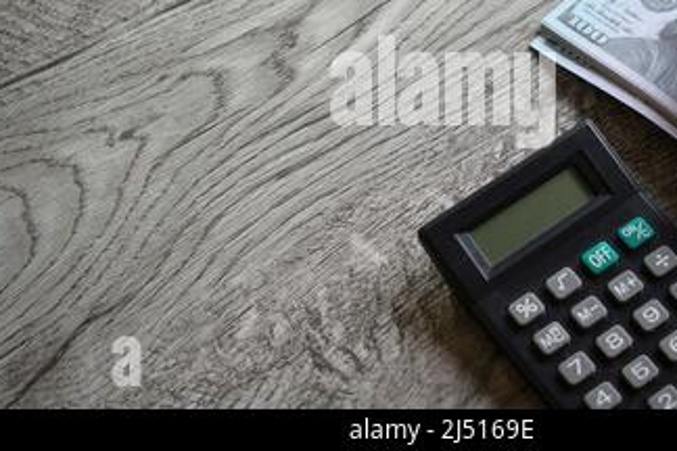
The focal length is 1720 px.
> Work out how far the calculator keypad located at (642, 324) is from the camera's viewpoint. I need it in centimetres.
52.6 cm
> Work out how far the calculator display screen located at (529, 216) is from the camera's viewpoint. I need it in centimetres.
54.5 cm
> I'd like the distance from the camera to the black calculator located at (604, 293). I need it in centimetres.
53.2 cm
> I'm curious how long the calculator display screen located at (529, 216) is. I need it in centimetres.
4.1 cm
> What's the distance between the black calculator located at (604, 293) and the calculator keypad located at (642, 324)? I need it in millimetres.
15 mm
